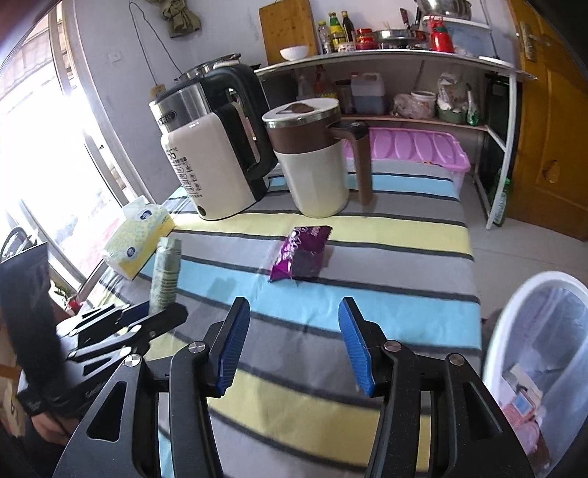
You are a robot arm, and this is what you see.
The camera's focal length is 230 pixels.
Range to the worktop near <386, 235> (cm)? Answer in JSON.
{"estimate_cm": 23.8}

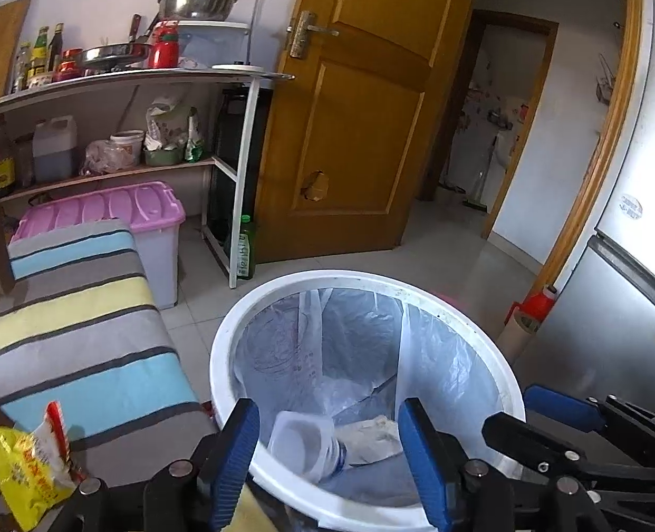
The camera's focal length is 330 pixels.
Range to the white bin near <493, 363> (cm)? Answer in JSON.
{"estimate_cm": 25.2}

